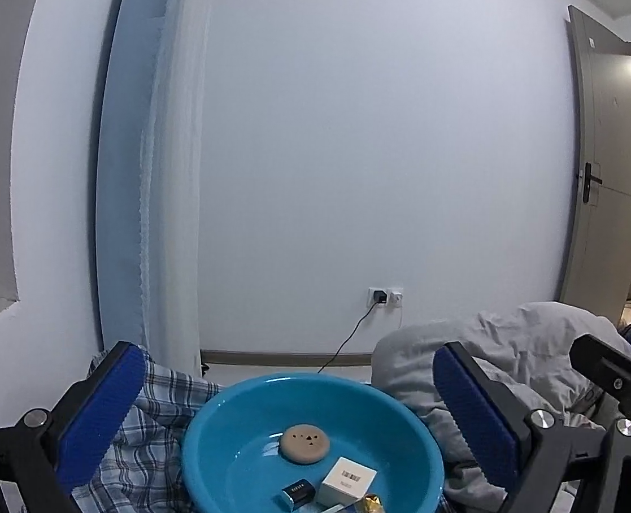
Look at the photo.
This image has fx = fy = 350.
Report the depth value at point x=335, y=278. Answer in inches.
60.4 in

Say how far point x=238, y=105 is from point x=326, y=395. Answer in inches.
45.9 in

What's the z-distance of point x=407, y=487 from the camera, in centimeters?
40.8 cm

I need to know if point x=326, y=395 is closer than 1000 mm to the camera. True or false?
True

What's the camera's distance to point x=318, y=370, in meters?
1.591 m

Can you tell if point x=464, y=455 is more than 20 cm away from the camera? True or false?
True

